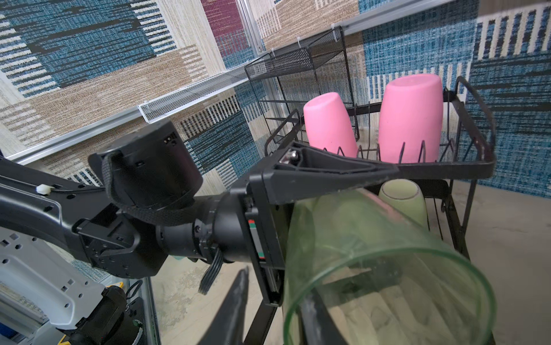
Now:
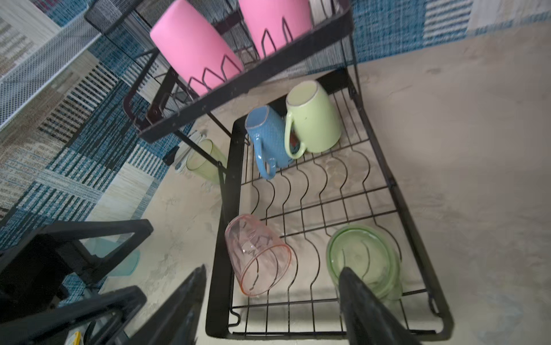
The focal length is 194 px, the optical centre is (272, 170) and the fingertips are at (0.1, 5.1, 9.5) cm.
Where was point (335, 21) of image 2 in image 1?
[477, 165]
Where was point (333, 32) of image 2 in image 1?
[471, 171]
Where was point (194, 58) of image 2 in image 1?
[328, 135]
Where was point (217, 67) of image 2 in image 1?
[345, 149]
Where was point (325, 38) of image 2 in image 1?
[462, 173]
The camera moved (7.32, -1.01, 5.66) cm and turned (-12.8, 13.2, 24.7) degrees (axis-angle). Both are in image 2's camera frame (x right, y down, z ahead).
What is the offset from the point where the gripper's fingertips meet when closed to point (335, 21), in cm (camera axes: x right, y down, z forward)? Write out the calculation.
Match in image 1: (477, 165)
Lens distortion: small
With the camera's turn undone = (477, 165) rotated by (12.8, -13.2, -24.7) degrees = (385, 58)
Disparity in x = 385 − 335 = 50 px
Pixels from centre = 385 − 272 = 113 px
Depth = (focal length × move right − pixels from centre × move ahead) / disparity = (194 × 7.32 − 113 × 5.66) / 50 = (1420.08 − 639.58) / 50 = 780.5 / 50 = 15.6 cm
Right of the camera ≈ 5.1 cm
Down from the camera ≈ -11.2 cm
From the fingertips = (right, down, depth) − fingertips = (5.1, -11.2, 15.6) − (0.1, 5.1, 9.5) = (5.0, -16.3, 6.1) cm
If I closed now, would that point be between the fingertips? no
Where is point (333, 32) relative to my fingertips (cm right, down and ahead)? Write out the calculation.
Match in image 1: (471, 171)
Lens distortion: small
With the camera's turn undone = (471, 171) rotated by (12.8, -13.2, -24.7) degrees = (382, 66)
Disparity in x = 382 − 333 = 49 px
Pixels from centre = 382 − 272 = 110 px
Depth = (focal length × move right − pixels from centre × move ahead) / disparity = (194 × 7.32 − 110 × 5.66) / 49 = (1420.08 − 622.6) / 49 = 797.48 / 49 = 16.3 cm
Right of the camera ≈ 5.2 cm
Down from the camera ≈ -10.9 cm
From the fingertips = (right, down, depth) − fingertips = (5.2, -10.9, 16.3) − (0.1, 5.1, 9.5) = (5.1, -16.0, 6.8) cm
If I closed now, would that point be between the fingertips? no
